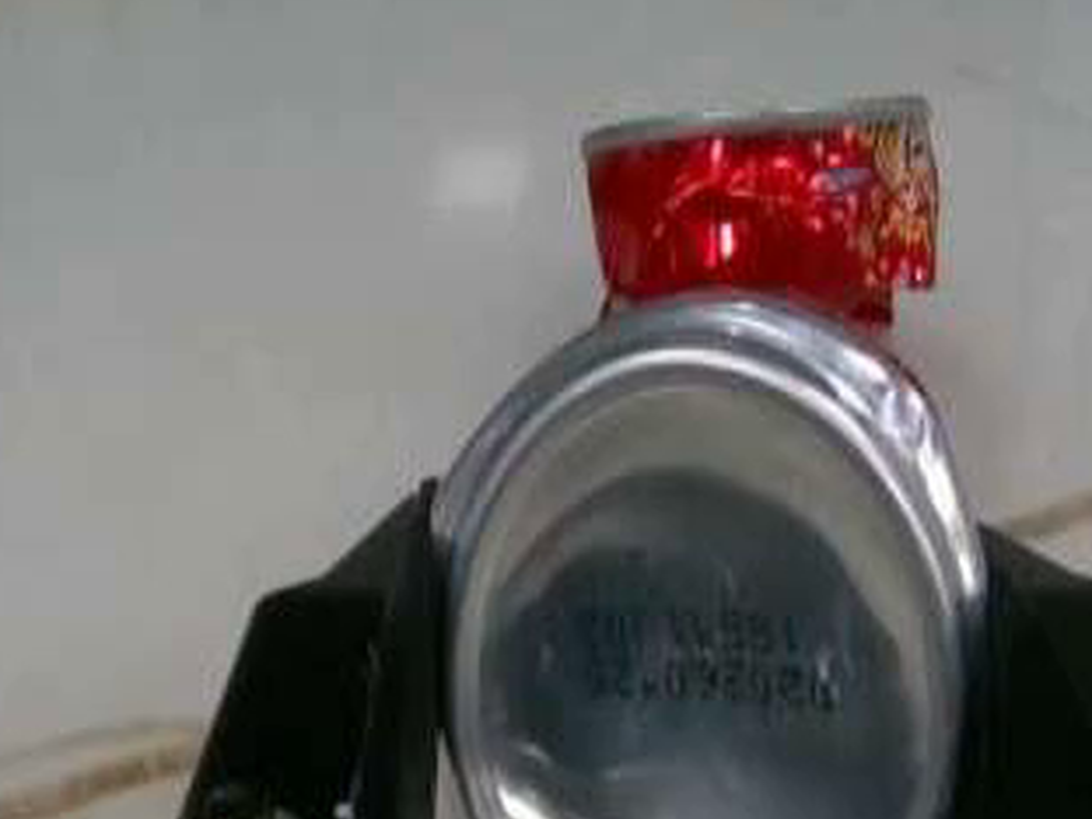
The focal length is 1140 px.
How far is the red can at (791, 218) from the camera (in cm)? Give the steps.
Real span ≈ 4.9 cm
Opposite edges: (596, 235), (935, 207)
Span in the image = √((935 - 596)² + (235 - 207)²) = 340 px
Distance = focal length × real span / span in the image = 1140 × 4.9 / 340 = 16.4 cm
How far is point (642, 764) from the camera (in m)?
0.118
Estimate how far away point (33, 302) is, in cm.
25.2
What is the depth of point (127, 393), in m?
0.227
